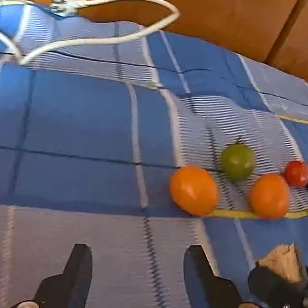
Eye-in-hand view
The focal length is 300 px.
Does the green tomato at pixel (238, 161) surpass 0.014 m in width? Yes.
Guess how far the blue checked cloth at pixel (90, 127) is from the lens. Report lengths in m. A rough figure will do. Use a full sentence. The blue checked cloth at pixel (90, 127) has a depth from the camera of 0.25 m.
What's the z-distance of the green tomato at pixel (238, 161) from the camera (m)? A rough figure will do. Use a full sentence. The green tomato at pixel (238, 161) lies at roughly 0.25 m from the camera.
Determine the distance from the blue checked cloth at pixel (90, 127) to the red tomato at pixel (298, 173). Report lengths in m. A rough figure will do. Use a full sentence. The actual distance between the blue checked cloth at pixel (90, 127) and the red tomato at pixel (298, 173) is close to 0.21 m.
